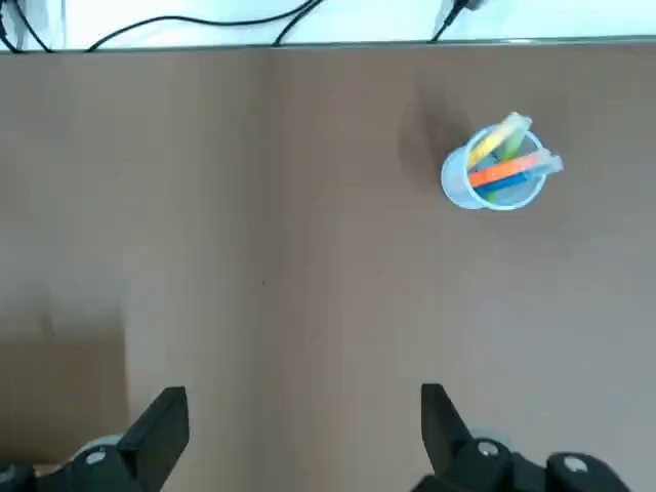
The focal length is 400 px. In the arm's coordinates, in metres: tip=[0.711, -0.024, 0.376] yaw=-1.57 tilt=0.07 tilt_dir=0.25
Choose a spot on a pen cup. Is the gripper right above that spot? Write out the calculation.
Pen cup: pixel (516, 197)
Where the gripper would land: (328, 276)
Offset right in the picture ≈ 0.206 m
Offset up in the picture ≈ 0.095 m
Picture right, in the arm's axes = (cos(yaw), sin(yaw)) = (cos(-1.57), sin(-1.57)) = (0.001, -1.000)
Picture up, in the arm's axes = (-sin(yaw), cos(yaw)) = (1.000, 0.001)
Move = offset right × picture right + offset up × picture up = 0.206 × (0.001, -1.000) + 0.095 × (1.000, 0.001) = (0.095, -0.206) m
New position = tip + move = (0.711, -0.024) + (0.095, -0.206) = (0.806, -0.230) m
Length of the move = √(0.095² + (-0.206)²) = 0.227 m
Lined up (within 0.02 m)? 0.227 ≥ 0.02, so no
